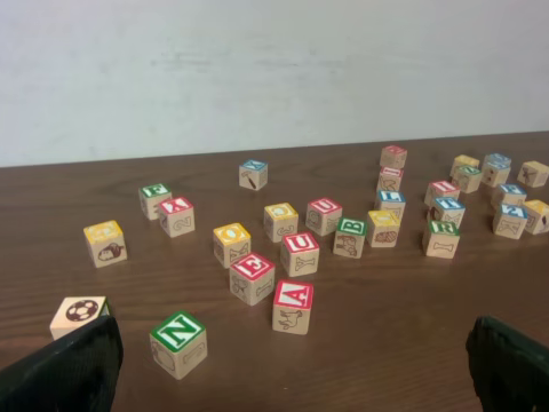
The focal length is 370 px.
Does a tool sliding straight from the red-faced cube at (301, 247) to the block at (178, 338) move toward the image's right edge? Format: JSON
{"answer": "no"}
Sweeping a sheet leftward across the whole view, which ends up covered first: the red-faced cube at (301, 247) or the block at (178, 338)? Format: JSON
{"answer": "the red-faced cube"}
